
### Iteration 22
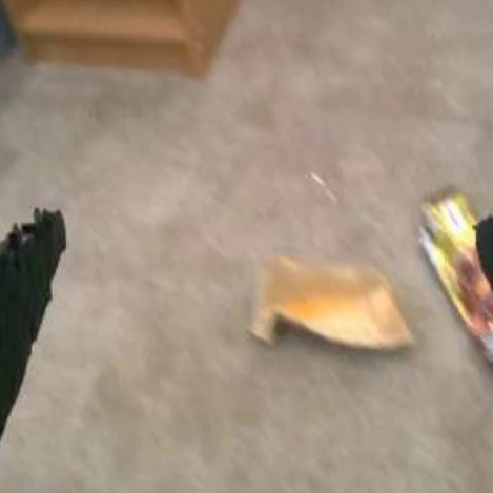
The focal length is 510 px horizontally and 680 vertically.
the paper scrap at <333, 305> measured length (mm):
162

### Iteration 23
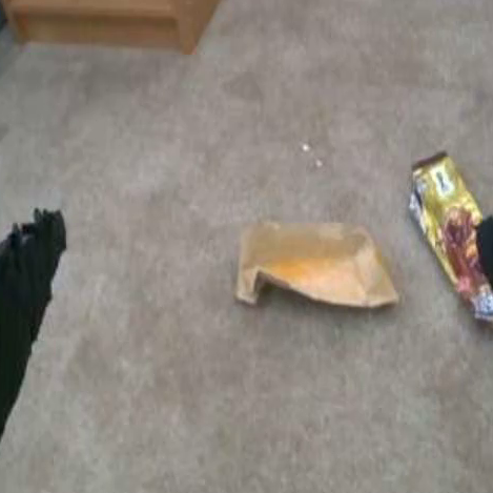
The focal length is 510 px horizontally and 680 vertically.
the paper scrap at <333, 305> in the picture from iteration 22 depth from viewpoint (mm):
577
